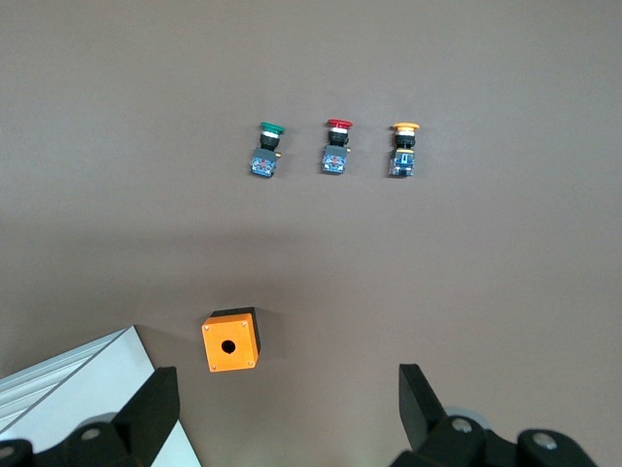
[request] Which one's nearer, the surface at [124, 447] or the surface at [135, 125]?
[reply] surface at [124, 447]
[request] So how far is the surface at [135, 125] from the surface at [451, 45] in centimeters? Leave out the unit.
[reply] 49.8
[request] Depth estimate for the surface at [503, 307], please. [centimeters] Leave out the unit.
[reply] 61.7
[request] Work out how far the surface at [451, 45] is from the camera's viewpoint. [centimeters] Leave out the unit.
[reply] 55.5
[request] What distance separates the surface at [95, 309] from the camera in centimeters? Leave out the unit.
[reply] 63.6
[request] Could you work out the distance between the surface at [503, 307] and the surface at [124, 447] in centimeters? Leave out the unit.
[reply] 63.3
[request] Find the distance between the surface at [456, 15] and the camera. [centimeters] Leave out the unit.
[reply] 54.8
